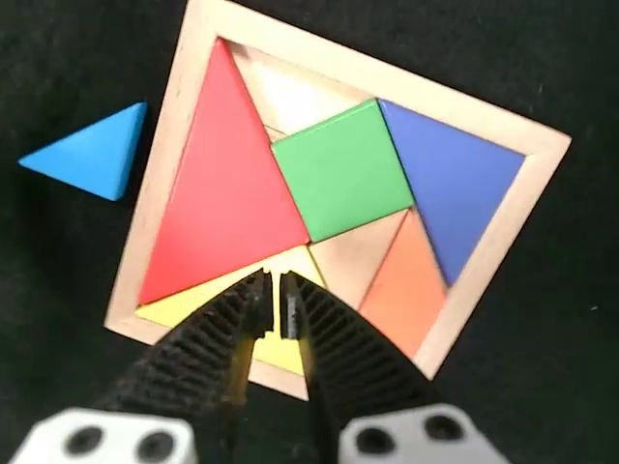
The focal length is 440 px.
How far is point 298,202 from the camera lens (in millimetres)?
144

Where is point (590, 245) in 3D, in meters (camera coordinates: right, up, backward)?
(0.096, -0.007, -0.148)

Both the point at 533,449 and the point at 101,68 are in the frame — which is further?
the point at 533,449

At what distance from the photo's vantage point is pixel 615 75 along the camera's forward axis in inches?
5.16

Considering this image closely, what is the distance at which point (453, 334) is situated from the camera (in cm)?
15.9

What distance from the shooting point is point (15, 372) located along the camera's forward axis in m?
0.181

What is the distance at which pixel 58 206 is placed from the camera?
0.514ft

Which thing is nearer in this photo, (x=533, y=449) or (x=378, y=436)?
(x=378, y=436)

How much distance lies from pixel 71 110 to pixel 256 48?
0.216 feet

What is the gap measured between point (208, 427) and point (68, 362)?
12.6 cm

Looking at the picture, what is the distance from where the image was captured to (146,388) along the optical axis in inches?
3.40

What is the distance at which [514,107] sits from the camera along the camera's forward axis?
0.136m

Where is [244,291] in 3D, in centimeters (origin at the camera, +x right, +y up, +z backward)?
(-1.6, -1.8, -12.1)

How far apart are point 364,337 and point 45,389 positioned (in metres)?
0.152

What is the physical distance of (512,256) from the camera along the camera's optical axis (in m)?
0.151

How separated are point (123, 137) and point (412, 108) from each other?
0.300ft

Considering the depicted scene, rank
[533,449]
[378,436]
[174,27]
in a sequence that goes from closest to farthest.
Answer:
1. [378,436]
2. [174,27]
3. [533,449]

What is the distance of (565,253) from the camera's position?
0.150m

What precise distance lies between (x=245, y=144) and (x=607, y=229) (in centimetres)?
12.2

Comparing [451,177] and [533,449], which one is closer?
[451,177]

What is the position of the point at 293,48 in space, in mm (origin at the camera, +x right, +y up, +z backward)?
(-3, 53, -132)

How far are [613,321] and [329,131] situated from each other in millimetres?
122

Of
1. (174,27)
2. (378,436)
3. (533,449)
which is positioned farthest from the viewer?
(533,449)
